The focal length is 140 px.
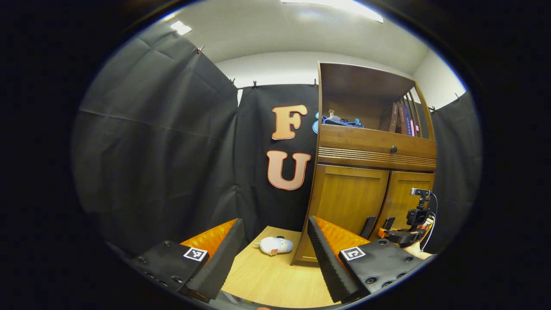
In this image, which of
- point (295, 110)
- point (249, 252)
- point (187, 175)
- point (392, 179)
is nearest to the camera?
point (392, 179)

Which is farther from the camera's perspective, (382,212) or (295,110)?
(295,110)

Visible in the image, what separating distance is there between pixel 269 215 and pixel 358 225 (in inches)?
29.89

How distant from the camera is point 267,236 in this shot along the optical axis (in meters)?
0.802

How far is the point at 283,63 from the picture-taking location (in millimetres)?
1249

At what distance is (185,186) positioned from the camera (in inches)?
25.10

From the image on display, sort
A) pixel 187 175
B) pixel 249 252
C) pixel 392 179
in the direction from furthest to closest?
pixel 187 175
pixel 249 252
pixel 392 179

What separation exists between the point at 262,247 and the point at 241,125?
1.023 meters

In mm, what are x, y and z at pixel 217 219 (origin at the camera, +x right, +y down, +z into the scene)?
(-436, 526, 868)

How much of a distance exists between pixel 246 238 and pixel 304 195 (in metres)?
0.689

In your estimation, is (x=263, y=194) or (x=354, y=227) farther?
(x=263, y=194)

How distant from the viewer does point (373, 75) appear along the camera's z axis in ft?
1.605

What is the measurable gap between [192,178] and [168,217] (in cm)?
30.6

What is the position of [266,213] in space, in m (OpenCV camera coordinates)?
(-0.071, 0.512, 1.026)

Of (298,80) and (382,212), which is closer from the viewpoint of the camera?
(382,212)

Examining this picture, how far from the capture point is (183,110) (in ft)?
1.947

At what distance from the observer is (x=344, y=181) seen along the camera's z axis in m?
0.427

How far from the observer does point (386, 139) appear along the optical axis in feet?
1.241

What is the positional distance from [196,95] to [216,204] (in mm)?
851

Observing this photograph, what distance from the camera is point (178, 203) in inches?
22.66

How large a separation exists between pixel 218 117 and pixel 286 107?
1.792 feet

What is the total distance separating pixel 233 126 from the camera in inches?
42.15

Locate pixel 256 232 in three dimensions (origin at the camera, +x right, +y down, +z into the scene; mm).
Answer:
(-171, 759, 1056)
